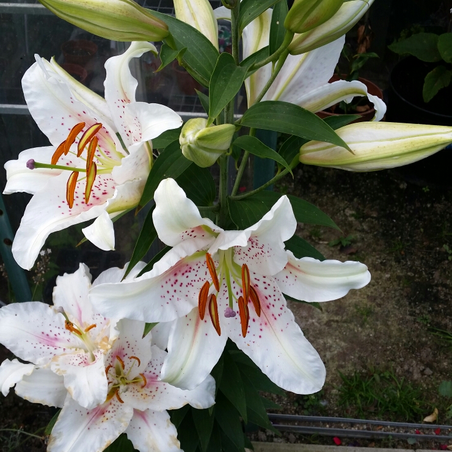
**How far back is the point at (14, 73) relative to the green leaf at (290, 122), as seen by the camera? Report lengths in inches.**
The point at (14, 73) is farther by 11.7 inches.

**How far back is the point at (258, 382) relative to the point at (331, 51), as seen by the camera? Report lengths in inches.**
The point at (258, 382) is farther by 7.8 inches.

**How far is the pink-tinged lily flower at (226, 291) from where the picture was taken? Report lengths in inches.**
About 24.9 inches from the camera.

**What's the distance between the pink-tinged lily flower at (226, 291) and the green leaf at (290, 122)? Report lengths in inches.**
Estimated: 5.6 inches.

**How far does the pink speckled petal at (278, 342) lie from the point of view of this shot? Report lengths in inches.**
24.0 inches.

**Tell me the distance from the viewpoint to the point at (167, 234). Report lengths in inches.**
The point at (167, 234) sits about 21.8 inches away.

**what's the real distance the point at (167, 234) to the point at (258, 382)
Report lengths in inches.**
About 12.8 inches, straight-line.

**How far is the point at (14, 73) from the pink speckled petal at (278, 342)? Report lengths in inches.**
~18.0 inches

